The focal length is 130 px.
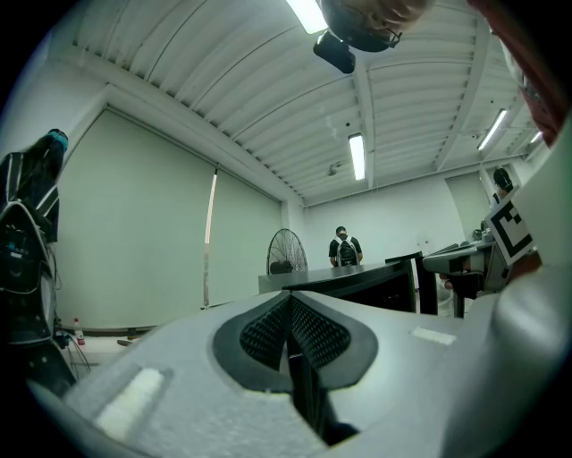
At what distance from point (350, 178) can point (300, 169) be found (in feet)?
4.296

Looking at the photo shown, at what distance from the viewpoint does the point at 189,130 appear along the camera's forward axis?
1.214m

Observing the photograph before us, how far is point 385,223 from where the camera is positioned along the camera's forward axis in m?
2.946

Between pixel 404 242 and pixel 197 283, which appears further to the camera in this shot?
pixel 404 242

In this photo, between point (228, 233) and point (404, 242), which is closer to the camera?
point (228, 233)

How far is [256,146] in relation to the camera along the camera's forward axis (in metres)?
1.987

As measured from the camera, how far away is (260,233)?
2460mm

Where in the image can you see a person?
(344, 248)

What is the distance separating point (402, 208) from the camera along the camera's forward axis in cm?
279.6

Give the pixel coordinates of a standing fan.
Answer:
(286, 251)

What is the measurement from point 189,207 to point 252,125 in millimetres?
1376

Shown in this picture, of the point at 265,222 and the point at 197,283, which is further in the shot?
the point at 265,222

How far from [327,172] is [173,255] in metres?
2.541

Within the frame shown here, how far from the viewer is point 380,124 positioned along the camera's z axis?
1.539 meters

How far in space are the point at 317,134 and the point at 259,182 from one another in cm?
132.7

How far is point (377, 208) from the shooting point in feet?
10.174

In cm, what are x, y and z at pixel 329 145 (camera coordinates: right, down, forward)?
(71.7, -138.4, 204.6)

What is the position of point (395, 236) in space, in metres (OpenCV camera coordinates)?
(2.641, 0.251, 2.776)

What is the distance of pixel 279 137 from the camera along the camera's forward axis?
6.089 ft
